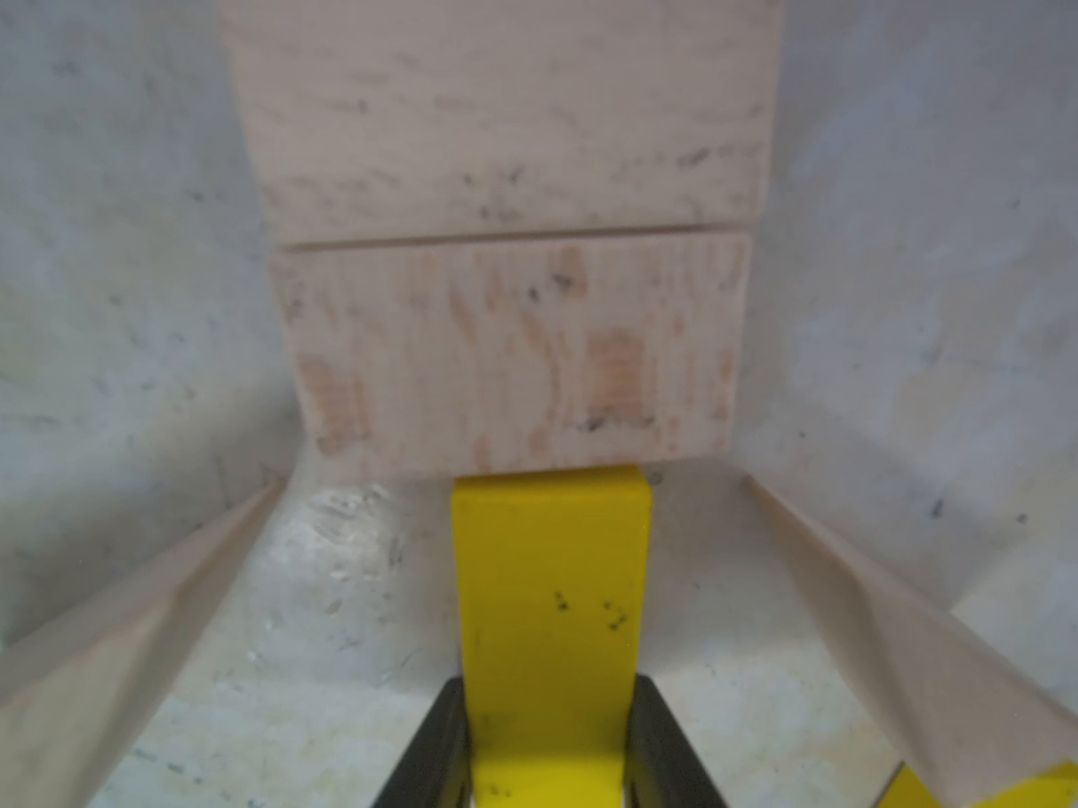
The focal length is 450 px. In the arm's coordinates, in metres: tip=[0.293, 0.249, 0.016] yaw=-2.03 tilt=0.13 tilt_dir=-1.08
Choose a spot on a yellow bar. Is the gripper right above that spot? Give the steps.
Yellow bar: pixel (550, 534)
Spot straight below the gripper: (556, 675)
Offset right in the image: about -0.002 m
Offset up in the image: about 0.042 m
Image right, in the arm's axes = (cos(yaw), sin(yaw)) = (cos(-2.03), sin(-2.03)) = (-0.443, -0.896)
Image up, in the arm's axes = (-sin(yaw), cos(yaw)) = (0.896, -0.443)
Move = offset right * image right + offset up * image up = -0.002 * (-0.443, -0.896) + 0.042 * (0.896, -0.443) = (0.039, -0.017) m
New position = tip + move = (0.293, 0.249) + (0.039, -0.017) = (0.332, 0.232) m
Distance to move = sqrt(0.039^2 + (-0.017)^2) = 0.043 m
Lined up (within 0.02 m)? 0.043 >= 0.02, so no
